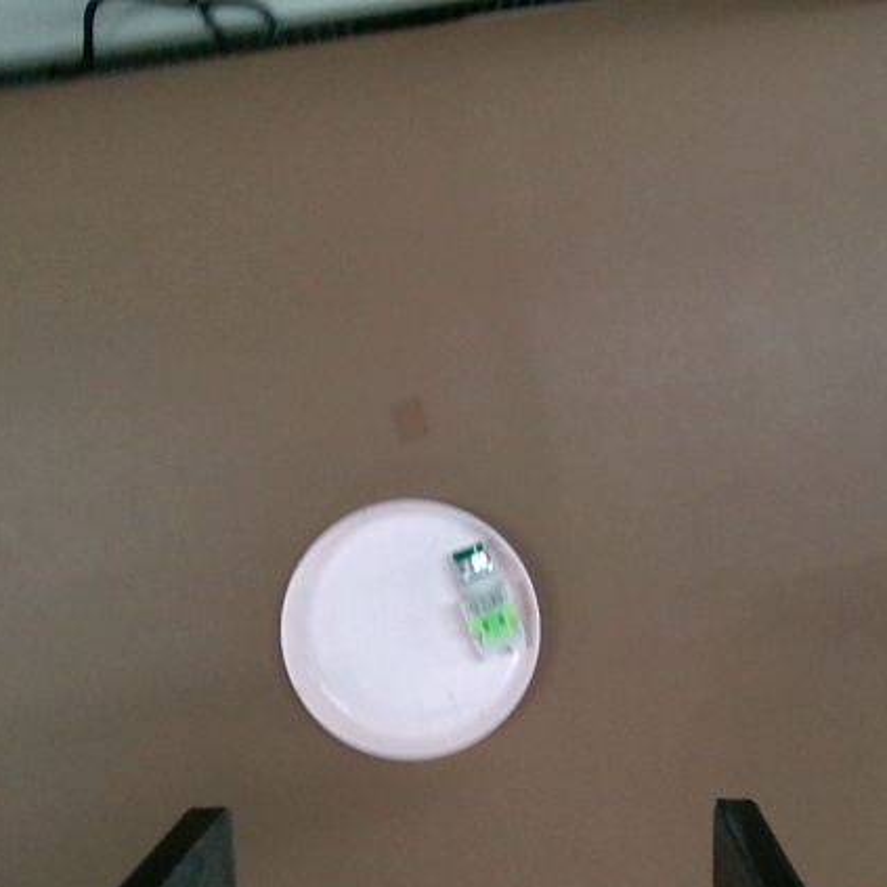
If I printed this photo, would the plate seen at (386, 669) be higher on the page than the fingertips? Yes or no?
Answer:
Yes.
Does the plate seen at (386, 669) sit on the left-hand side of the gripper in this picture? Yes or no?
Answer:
Yes
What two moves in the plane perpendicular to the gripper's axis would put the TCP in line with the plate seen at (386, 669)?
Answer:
You'd move 9.6 cm left and 9.1 cm down.
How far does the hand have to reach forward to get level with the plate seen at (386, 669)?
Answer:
Looks like 42.7 cm.
